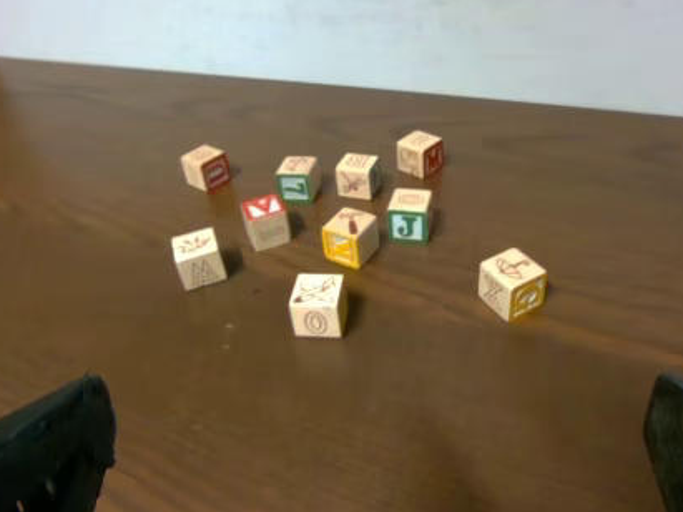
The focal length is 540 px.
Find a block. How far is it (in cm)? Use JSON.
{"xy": [514, 276], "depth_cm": 33.5}
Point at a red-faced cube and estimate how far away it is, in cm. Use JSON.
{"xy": [206, 172], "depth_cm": 49.3}
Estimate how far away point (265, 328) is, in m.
0.356
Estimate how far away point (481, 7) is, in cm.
55.7
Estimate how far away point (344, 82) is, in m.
0.670
